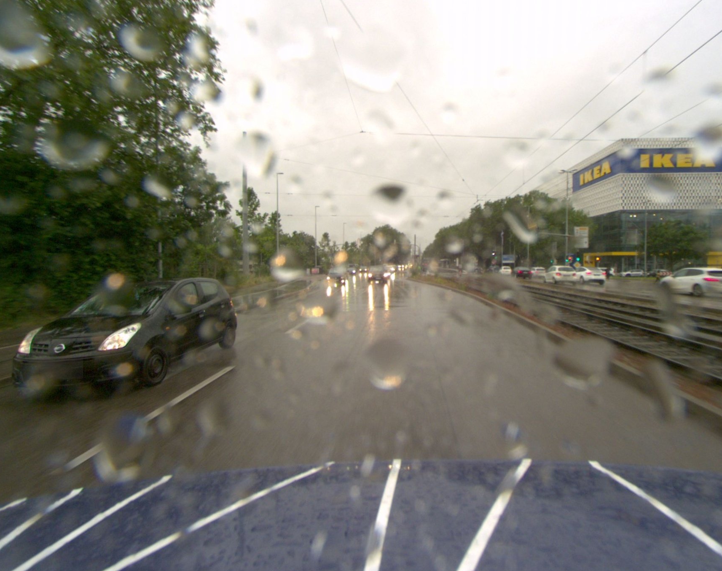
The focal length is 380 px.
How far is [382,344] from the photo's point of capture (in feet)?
26.0

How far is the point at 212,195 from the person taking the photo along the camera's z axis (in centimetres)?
2106

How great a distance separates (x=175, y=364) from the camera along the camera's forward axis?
5.95 meters

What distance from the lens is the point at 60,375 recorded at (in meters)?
5.08

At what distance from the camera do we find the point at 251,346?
28.1 feet

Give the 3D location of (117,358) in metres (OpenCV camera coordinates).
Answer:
(-3.11, 0.92, 5.35)

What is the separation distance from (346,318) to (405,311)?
9.77 ft

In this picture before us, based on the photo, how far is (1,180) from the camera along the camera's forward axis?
11567 millimetres

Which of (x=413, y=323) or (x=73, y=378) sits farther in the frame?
(x=413, y=323)

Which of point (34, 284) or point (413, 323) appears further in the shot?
point (34, 284)

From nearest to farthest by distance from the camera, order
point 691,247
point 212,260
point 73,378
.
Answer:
point 73,378
point 212,260
point 691,247

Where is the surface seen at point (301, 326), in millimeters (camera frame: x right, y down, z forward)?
(-1619, 1140, 11161)

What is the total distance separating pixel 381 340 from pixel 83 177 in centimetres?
1045

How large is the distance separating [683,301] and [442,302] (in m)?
14.8

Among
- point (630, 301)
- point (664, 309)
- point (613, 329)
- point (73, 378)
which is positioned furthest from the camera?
point (630, 301)

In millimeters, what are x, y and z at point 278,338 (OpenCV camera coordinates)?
(-1916, 1246, 9564)

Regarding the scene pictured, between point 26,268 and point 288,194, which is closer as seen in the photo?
point 26,268

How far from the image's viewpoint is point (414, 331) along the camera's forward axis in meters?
9.84

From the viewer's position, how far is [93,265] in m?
13.5

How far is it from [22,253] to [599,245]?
153ft

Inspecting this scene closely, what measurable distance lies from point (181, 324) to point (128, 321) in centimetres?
65

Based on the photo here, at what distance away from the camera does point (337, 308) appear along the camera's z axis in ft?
50.4

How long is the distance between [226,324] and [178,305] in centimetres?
104
